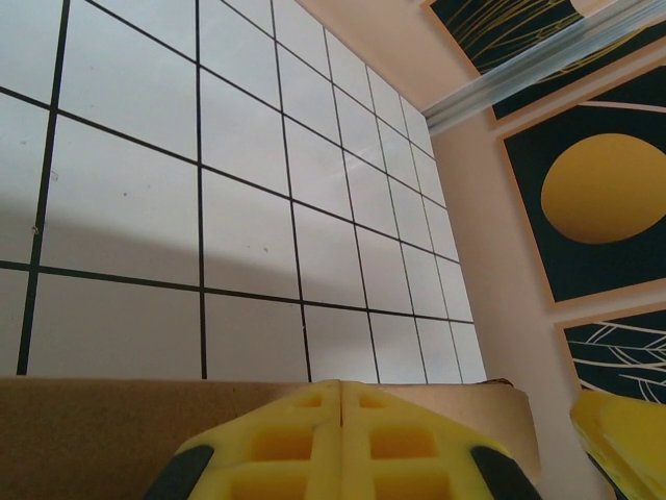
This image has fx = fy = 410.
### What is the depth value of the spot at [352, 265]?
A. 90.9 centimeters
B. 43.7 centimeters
B

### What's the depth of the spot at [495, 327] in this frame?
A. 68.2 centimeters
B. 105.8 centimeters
A

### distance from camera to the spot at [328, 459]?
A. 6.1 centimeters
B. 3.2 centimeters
A

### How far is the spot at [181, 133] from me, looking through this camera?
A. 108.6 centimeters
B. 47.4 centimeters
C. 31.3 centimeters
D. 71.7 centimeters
C

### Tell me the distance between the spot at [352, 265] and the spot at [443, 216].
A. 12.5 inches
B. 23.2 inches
A

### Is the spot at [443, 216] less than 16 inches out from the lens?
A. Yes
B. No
B

